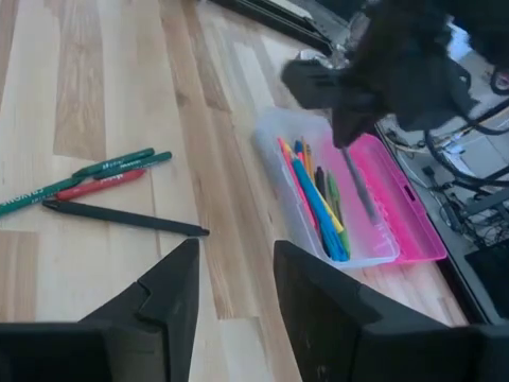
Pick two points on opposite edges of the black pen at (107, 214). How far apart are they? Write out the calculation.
True size: about 14.4 cm
Endpoints: (42, 203), (208, 233)
Size in the image = sqrt((208 - 42)^2 + (233 - 203)^2) = 169 px
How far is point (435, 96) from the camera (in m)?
0.27
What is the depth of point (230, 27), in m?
0.60
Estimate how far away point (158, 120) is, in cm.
38.2
